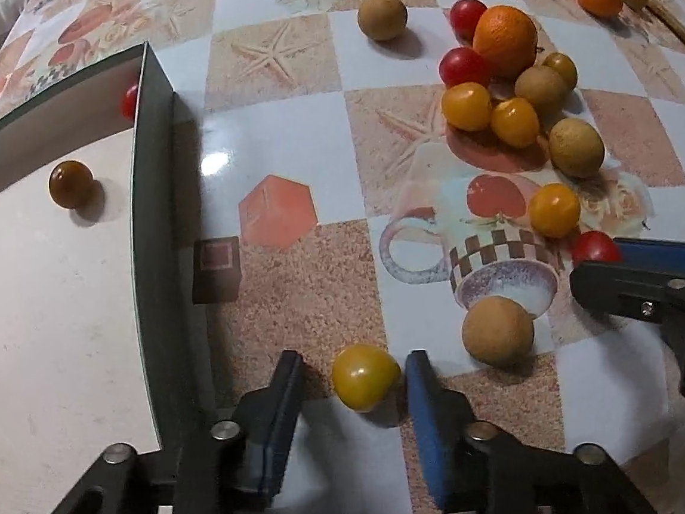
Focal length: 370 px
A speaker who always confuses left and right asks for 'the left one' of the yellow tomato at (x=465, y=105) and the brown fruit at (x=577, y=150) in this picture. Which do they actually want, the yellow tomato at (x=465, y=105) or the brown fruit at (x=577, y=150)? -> The brown fruit.
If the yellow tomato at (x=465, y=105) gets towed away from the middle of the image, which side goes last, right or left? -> Left.
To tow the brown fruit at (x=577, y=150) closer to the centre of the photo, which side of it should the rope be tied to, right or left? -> Left.
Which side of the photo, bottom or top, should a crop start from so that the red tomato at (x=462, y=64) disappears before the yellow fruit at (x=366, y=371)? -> Top.
